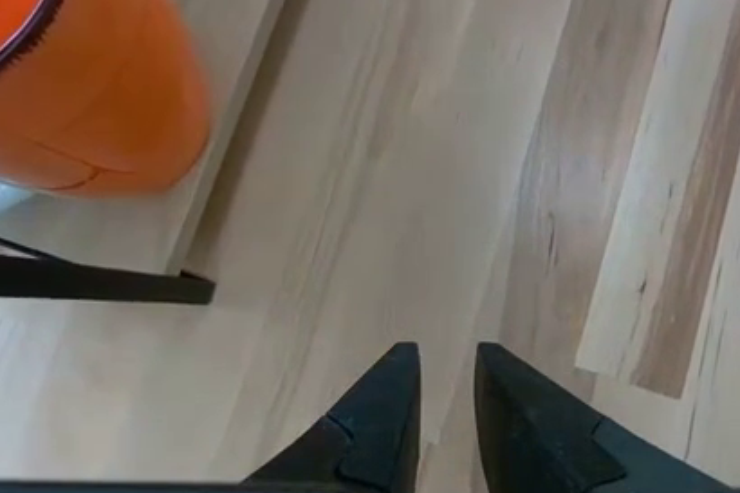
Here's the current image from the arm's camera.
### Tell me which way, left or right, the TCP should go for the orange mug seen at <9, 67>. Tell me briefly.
Easy: left.

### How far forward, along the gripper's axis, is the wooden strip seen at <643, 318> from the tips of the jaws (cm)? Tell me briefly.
12.4cm or so.

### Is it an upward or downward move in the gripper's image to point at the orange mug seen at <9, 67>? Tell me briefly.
I'd say up.

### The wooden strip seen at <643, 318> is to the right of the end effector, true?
Yes

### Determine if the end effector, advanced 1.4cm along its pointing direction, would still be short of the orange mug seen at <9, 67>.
Yes

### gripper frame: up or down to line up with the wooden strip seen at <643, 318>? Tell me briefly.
You'd move down.

